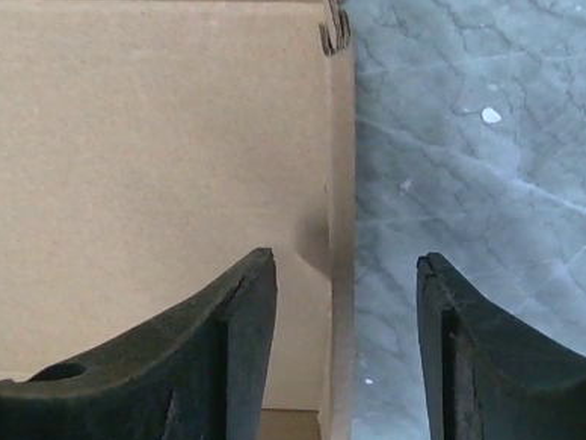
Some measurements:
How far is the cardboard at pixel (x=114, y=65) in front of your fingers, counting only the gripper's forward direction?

It's 2.9 cm.

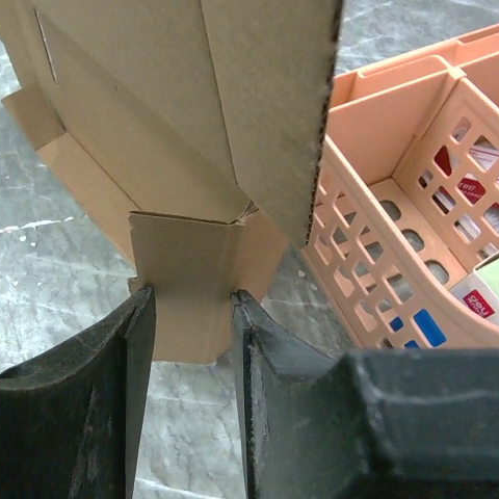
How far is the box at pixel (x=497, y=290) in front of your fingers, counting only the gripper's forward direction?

It's 1.5 cm.

